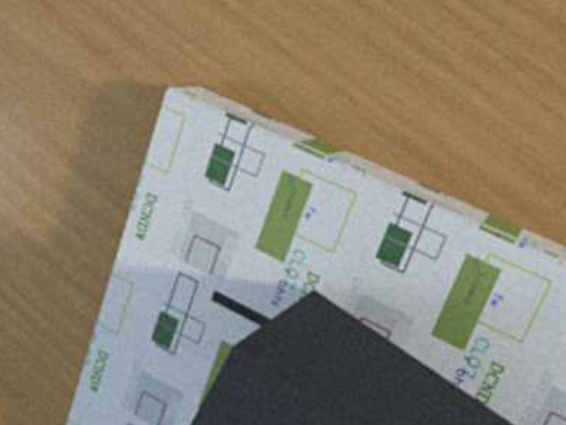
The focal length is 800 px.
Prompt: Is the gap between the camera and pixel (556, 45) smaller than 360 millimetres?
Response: yes

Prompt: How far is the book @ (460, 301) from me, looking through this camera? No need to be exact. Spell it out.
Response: two hundred six millimetres

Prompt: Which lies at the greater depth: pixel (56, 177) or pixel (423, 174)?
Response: pixel (56, 177)

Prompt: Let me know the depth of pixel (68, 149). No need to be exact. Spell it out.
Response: two hundred sixty-eight millimetres

